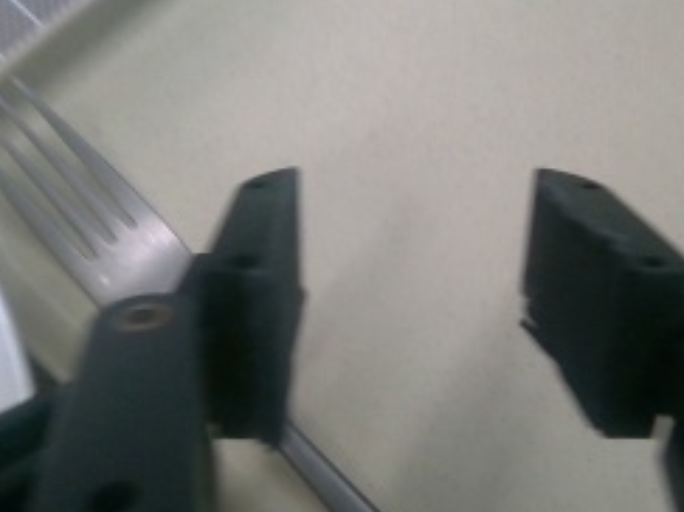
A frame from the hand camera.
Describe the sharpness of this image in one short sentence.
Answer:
The image is somewhat blurry and grainy.
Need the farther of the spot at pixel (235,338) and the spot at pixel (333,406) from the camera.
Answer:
the spot at pixel (333,406)
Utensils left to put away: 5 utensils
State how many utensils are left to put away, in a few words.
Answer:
5 utensils
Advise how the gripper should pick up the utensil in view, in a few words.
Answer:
Grip it across the handle.
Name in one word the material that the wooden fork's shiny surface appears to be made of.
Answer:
Metal
